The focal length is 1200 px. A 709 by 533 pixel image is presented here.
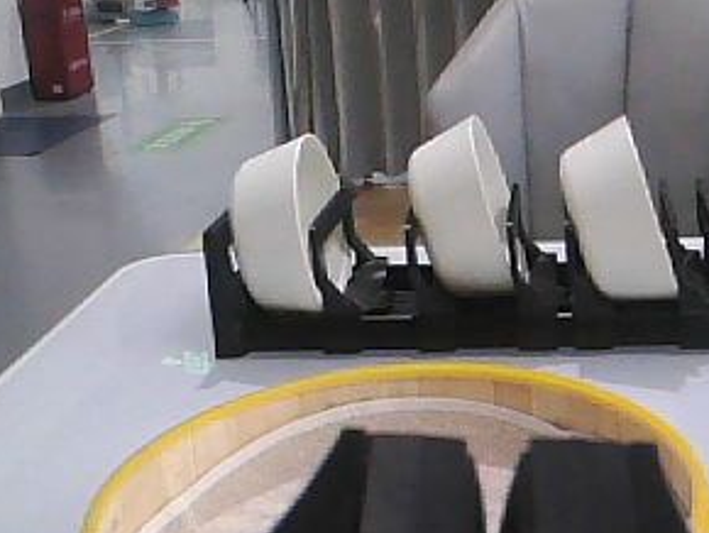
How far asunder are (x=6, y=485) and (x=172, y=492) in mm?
155

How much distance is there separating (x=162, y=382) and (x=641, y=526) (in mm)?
638

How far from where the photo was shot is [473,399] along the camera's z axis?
0.532 m

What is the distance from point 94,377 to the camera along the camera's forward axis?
2.419 feet

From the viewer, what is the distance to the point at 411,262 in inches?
30.48

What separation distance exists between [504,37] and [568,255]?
89.9 centimetres

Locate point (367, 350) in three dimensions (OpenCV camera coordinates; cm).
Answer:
(0.8, 5.1, 73.4)

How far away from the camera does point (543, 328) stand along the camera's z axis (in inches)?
27.90

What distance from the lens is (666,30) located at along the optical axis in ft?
5.056

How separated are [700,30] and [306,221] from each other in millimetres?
951

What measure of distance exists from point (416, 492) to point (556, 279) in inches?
25.70

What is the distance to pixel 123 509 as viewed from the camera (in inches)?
18.14

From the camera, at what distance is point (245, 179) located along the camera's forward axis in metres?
0.744

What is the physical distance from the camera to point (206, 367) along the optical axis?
73.5cm

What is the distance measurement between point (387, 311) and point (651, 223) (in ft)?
0.589

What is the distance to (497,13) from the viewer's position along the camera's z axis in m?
1.612

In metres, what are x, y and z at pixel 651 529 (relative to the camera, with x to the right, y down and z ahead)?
(0.024, 0.022, 0.097)

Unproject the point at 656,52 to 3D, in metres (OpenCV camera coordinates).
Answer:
(0.398, -0.283, 1.550)
